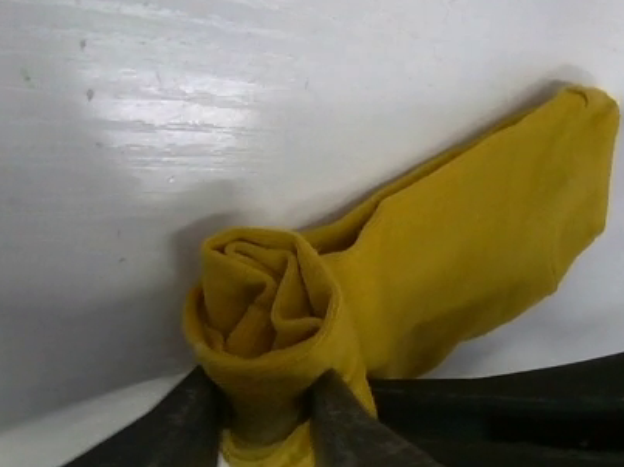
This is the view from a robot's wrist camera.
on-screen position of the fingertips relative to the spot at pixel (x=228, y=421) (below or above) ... Above.
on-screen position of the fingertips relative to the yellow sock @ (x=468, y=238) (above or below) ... Below.
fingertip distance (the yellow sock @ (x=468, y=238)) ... 3 in.
